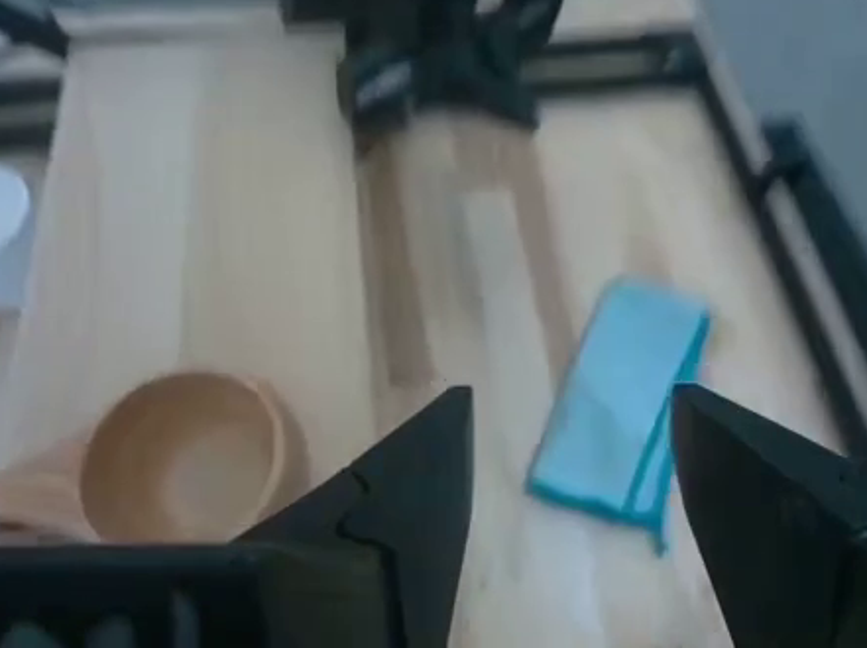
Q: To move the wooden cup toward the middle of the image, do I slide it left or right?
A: right
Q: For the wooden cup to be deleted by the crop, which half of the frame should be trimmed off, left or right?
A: left
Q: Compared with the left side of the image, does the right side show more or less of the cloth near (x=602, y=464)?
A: more
